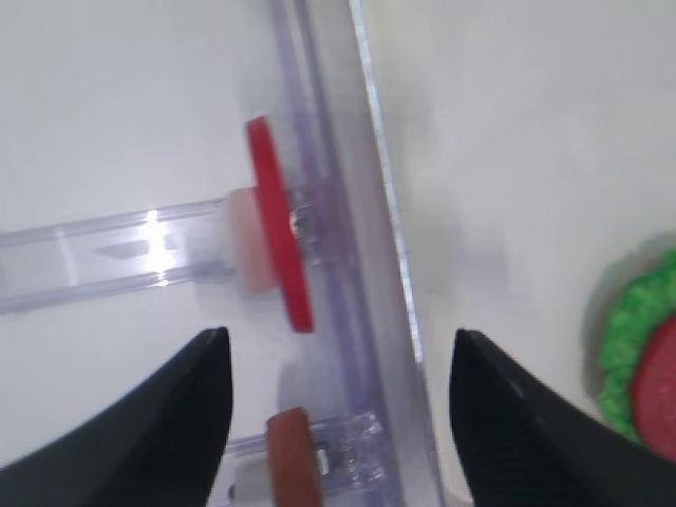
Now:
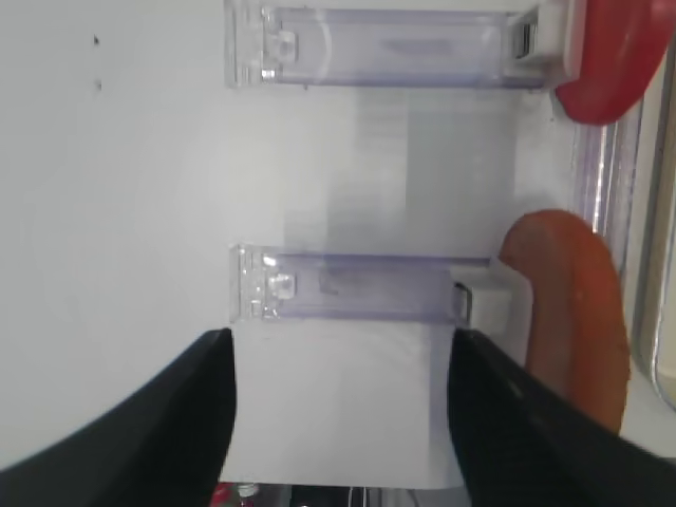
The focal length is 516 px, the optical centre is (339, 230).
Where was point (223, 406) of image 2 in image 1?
on the gripper
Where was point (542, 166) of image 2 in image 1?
[277, 337]
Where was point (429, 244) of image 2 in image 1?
hidden
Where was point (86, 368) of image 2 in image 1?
out of view
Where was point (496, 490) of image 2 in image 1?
on the gripper
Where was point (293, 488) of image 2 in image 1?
out of view
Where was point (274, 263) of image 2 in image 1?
out of view
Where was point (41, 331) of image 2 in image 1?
out of view
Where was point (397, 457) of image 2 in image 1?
out of view
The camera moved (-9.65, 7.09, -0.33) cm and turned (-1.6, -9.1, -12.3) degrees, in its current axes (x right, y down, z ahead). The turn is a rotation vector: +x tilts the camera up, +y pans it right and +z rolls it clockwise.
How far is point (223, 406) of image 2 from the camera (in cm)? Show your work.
Same point in image 1: it moves with the camera, so can't triangulate
Depth ≈ 10.8 cm
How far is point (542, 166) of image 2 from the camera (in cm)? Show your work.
Same point in image 1: (277, 337)
Lens distortion: small
Corrected for the turn = (277, 337) rotated by (1.6, 9.1, 12.3) degrees = (339, 314)
Shift in x = 339 - 542 = -203 px
Pixels from centre = 339 - 339 = 0 px
Depth = (focal length · move right - pixels from centre · move ahead) / shift = (516 · (-9.65) - 0 · (-0.33)) / (-203) = (-4979.4 - 0) / (-203) = -4979.4 / (-203) = 24.5 cm
